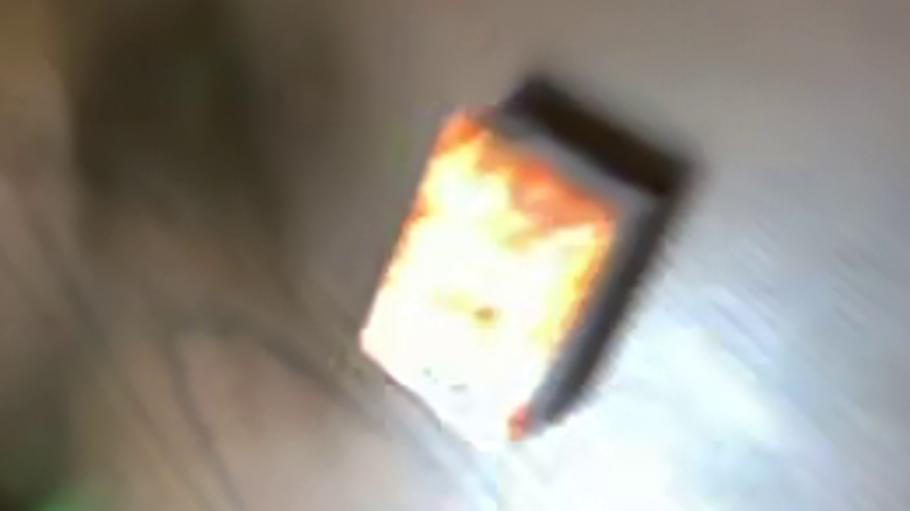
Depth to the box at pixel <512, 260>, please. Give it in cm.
Estimated at 27 cm.
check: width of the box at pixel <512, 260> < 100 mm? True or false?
true
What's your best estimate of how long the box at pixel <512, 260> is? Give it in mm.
It comes to about 88 mm.
